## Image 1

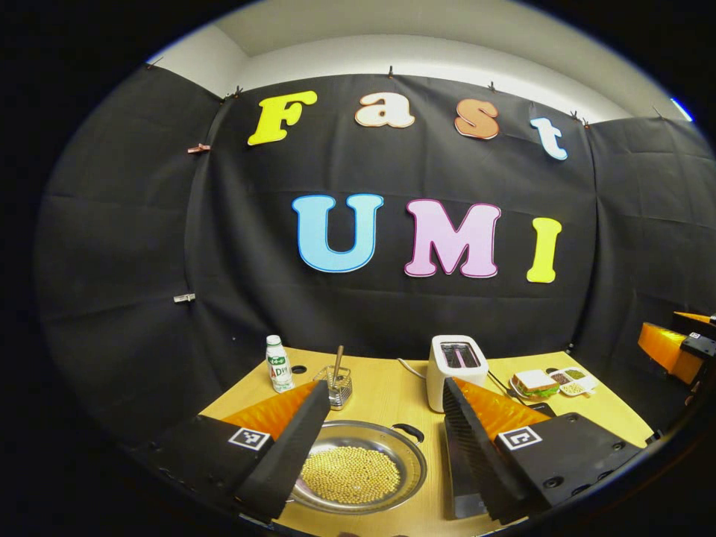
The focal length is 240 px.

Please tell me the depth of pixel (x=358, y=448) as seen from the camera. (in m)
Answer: 0.362
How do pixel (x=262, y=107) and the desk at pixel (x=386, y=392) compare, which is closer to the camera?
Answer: desk at pixel (x=386, y=392)
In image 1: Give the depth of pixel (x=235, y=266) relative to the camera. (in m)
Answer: 0.893
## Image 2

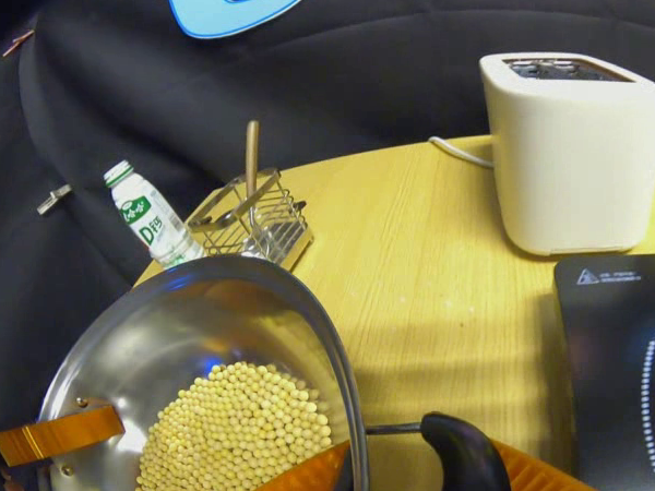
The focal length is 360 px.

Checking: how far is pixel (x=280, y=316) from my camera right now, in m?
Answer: 0.182
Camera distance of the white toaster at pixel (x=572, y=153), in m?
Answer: 0.185
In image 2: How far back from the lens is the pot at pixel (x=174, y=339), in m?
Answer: 0.232
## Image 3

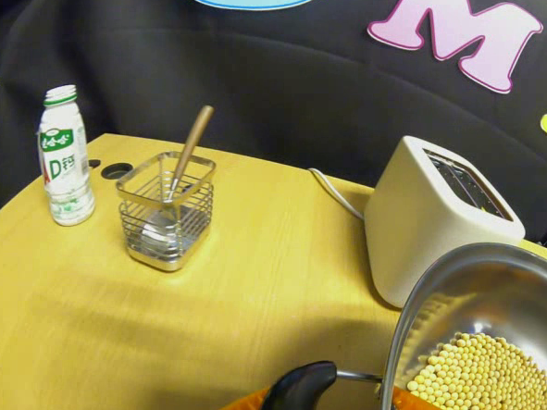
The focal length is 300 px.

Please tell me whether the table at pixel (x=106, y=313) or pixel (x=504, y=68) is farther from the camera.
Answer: pixel (x=504, y=68)
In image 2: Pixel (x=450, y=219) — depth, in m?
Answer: 0.355
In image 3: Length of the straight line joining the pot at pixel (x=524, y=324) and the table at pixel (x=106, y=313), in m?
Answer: 0.386
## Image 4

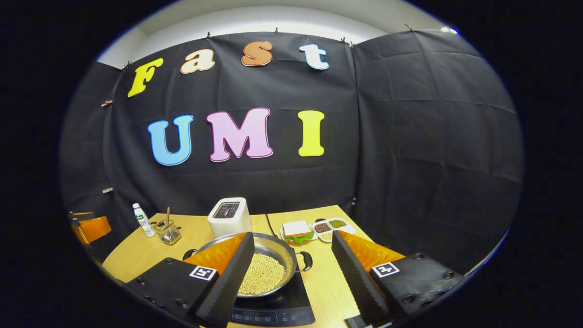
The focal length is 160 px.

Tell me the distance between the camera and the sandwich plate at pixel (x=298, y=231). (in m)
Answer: 0.552
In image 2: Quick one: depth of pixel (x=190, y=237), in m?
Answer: 0.463
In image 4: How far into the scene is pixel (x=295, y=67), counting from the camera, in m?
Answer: 0.823
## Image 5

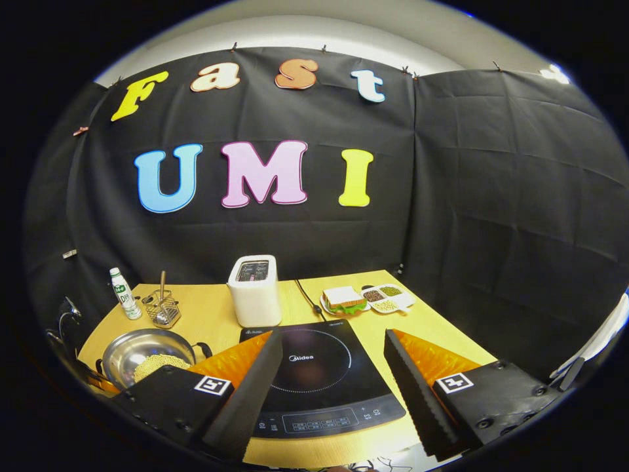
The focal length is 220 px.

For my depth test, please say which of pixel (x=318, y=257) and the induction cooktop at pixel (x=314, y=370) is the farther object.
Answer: pixel (x=318, y=257)
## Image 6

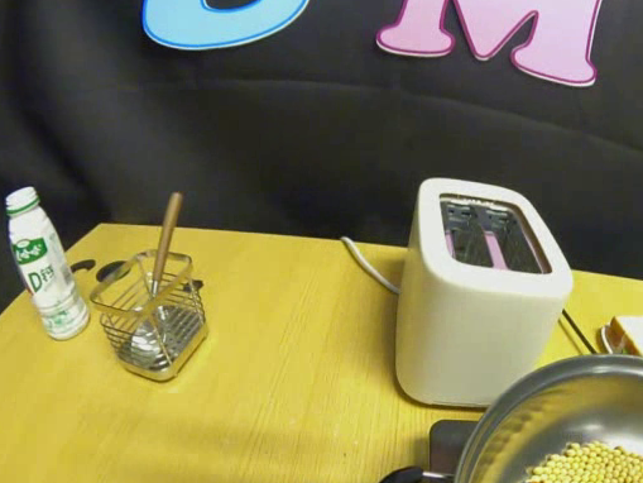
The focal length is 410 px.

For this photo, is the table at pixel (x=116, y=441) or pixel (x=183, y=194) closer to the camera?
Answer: table at pixel (x=116, y=441)
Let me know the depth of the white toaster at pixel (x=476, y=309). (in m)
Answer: 0.262
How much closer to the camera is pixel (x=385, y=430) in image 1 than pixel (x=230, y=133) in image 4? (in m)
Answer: 0.452
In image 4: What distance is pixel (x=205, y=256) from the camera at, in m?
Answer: 0.084
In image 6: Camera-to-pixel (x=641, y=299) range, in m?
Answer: 0.469
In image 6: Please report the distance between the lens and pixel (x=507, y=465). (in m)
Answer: 0.193
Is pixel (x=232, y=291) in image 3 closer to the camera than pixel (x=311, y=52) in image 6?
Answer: yes
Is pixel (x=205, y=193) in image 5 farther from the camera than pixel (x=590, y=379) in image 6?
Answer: yes
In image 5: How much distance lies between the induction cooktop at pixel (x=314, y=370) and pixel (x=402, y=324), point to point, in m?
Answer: 0.304
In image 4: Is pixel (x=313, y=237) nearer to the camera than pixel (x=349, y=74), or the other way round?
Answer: pixel (x=313, y=237)
